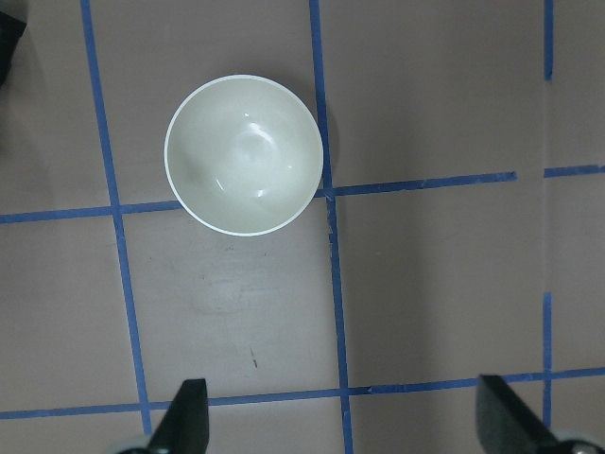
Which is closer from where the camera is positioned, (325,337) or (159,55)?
(159,55)

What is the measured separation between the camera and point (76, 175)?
48.8 cm

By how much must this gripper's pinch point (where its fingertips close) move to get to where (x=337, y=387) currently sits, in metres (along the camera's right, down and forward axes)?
(0.027, 0.132, 0.363)

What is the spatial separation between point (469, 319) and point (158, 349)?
366 mm

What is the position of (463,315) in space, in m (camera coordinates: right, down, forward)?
(0.184, 0.100, 0.508)

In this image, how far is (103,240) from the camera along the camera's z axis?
0.499m

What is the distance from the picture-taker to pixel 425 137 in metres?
0.478

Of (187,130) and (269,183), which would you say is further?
(269,183)

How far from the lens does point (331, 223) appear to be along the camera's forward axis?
0.495 metres

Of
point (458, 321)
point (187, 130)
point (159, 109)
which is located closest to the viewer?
point (187, 130)

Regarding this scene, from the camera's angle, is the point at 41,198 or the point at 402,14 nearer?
the point at 402,14

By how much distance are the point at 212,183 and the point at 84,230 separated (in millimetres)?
156

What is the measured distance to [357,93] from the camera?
0.473 metres

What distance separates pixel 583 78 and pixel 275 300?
1.358 ft

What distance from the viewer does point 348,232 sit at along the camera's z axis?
0.496 metres

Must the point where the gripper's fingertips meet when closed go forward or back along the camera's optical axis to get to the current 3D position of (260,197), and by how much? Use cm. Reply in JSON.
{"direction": "forward", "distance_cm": 33.0}

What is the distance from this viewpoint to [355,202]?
49.1 cm

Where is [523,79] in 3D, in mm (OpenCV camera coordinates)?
(233, -159, 467)

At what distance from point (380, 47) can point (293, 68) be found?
95mm

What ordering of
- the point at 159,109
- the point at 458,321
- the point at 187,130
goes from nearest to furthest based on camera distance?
the point at 187,130 < the point at 159,109 < the point at 458,321

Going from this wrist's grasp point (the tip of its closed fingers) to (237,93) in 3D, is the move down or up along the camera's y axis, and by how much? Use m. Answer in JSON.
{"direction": "up", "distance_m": 0.193}

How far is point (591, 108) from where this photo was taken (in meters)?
0.471

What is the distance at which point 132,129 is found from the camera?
0.481 metres

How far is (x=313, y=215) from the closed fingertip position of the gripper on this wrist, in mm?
342

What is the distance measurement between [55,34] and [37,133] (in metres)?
0.108

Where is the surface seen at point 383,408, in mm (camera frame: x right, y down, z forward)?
(94, 216, 527)

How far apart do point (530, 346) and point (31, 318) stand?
587 millimetres
